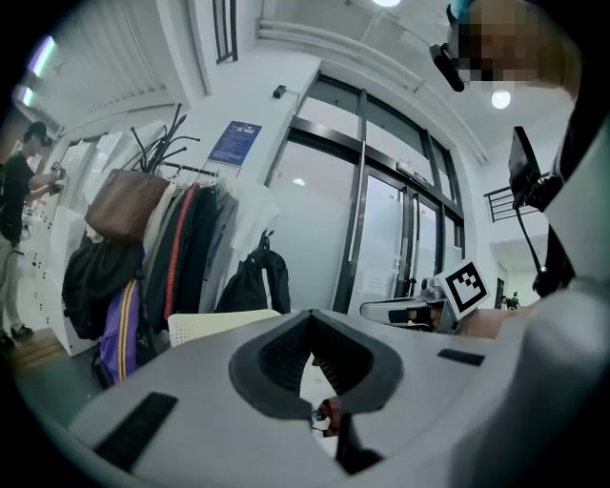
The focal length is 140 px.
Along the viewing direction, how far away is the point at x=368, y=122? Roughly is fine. About 1.75 m.
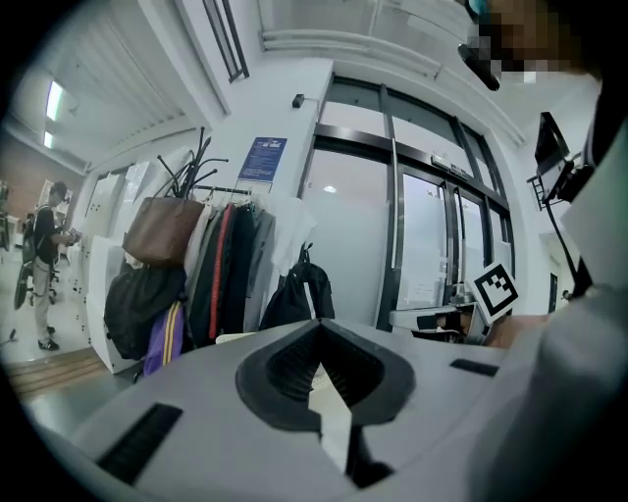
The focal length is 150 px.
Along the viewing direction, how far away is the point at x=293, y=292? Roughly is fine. About 0.62 m.
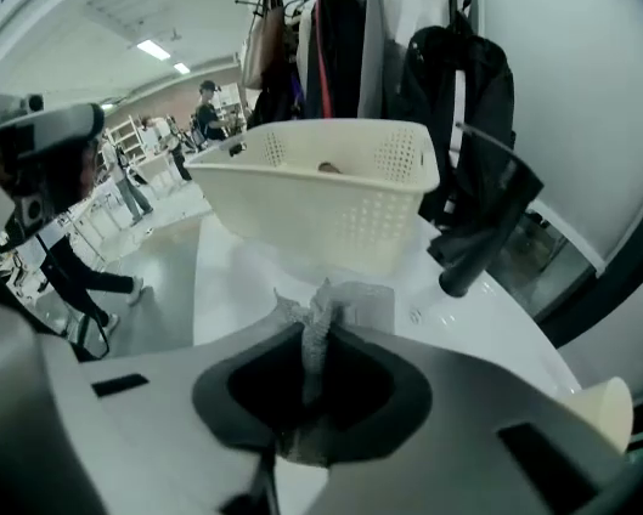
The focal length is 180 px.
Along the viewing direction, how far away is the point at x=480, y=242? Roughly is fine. About 0.16 m.
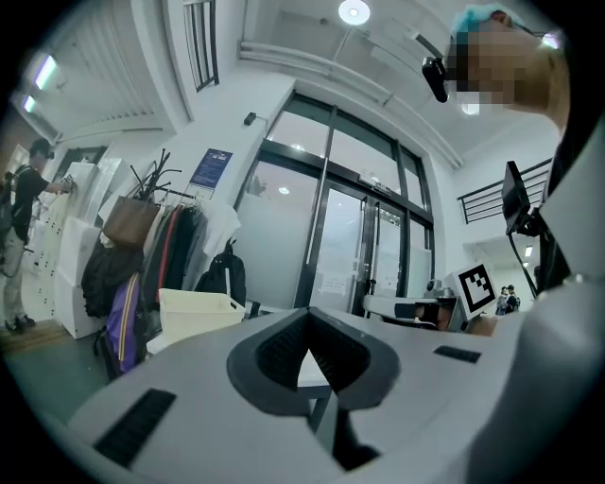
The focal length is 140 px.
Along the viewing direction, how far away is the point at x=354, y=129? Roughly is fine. About 2.43 m.
